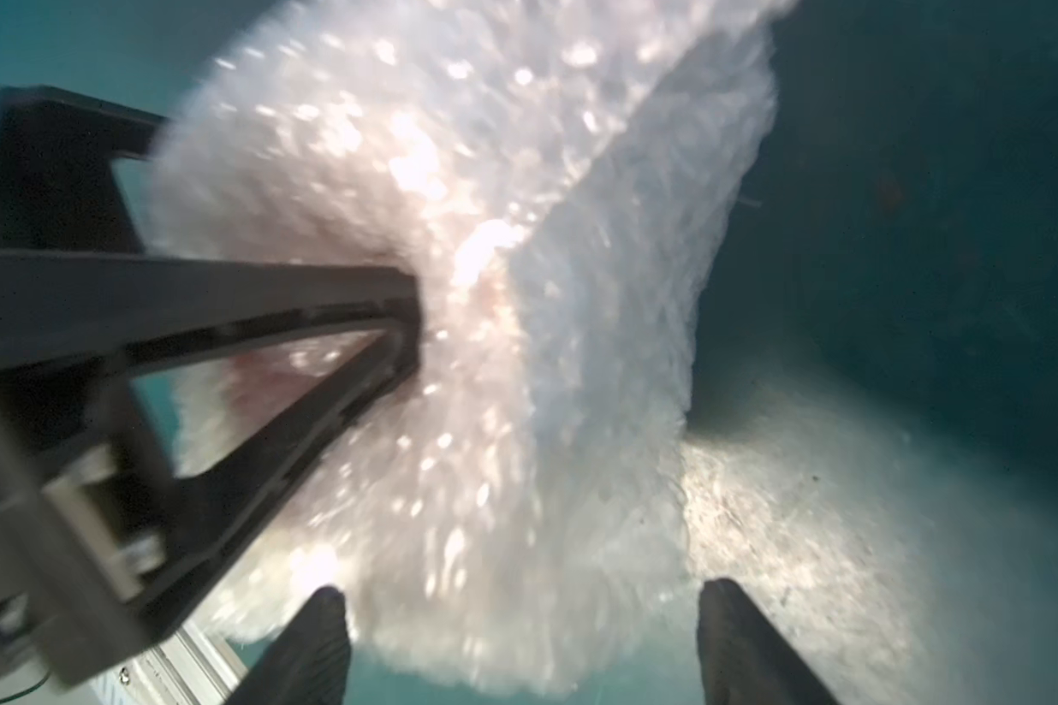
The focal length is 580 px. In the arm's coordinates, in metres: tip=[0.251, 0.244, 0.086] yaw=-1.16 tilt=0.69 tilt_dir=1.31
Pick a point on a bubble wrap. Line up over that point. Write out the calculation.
Bubble wrap: at (495, 113)
Spot straight below the gripper: (660, 497)
Error right in the picture ≈ 0.003 m
Error up in the picture ≈ 0.078 m
Picture right, in the arm's axes = (cos(yaw), sin(yaw)) = (cos(-1.16), sin(-1.16)) = (0.399, -0.917)
Picture up, in the arm's axes = (-sin(yaw), cos(yaw)) = (0.917, 0.399)
Move = error right × picture right + error up × picture up = 0.003 × (0.399, -0.917) + 0.078 × (0.917, 0.399) = (0.073, 0.028) m
Goal = tip + move = (0.251, 0.244) + (0.073, 0.028) = (0.324, 0.272) m
Length of the move = √(0.073² + 0.028²) = 0.078 m
Lined up before moving (within 0.02 m)? 0.078 ≥ 0.02, so no
